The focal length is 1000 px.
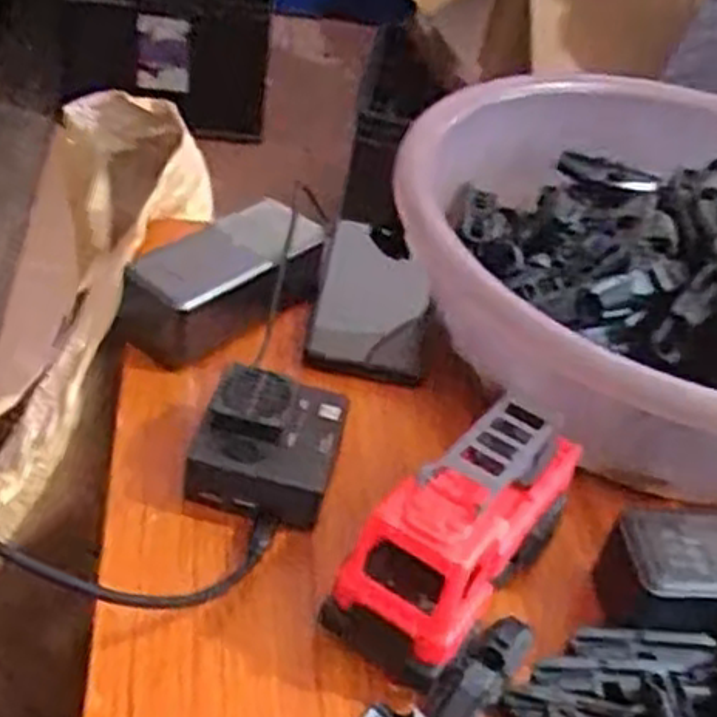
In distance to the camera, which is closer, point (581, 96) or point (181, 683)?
point (181, 683)

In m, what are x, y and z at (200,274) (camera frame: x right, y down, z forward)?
(-0.094, -0.050, 0.597)

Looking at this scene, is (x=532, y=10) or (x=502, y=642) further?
(x=532, y=10)

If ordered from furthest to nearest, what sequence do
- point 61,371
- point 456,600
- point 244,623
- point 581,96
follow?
point 581,96, point 61,371, point 244,623, point 456,600

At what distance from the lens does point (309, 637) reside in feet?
1.524

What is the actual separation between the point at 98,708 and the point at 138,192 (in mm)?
518

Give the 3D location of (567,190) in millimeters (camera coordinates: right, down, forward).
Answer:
(150, -120, 719)

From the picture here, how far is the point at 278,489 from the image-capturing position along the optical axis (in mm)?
498

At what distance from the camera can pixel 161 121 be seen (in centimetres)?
81.2

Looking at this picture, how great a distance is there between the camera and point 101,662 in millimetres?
438

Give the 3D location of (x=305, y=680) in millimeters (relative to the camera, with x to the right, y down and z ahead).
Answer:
(-24, 145, 448)

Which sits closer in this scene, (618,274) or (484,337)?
(484,337)

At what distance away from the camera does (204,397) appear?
57.6cm

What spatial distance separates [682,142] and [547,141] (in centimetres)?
10.1

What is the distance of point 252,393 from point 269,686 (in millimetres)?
155

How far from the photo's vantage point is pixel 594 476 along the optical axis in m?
0.560

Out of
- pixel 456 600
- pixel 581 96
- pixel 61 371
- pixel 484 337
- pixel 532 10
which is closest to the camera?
pixel 456 600

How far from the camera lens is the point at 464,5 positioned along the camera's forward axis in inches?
71.14

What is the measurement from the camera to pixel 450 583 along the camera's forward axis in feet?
1.364

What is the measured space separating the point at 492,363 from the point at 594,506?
104 mm

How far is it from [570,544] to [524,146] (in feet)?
1.028

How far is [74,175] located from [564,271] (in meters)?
0.385

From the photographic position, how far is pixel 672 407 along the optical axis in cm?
45.6
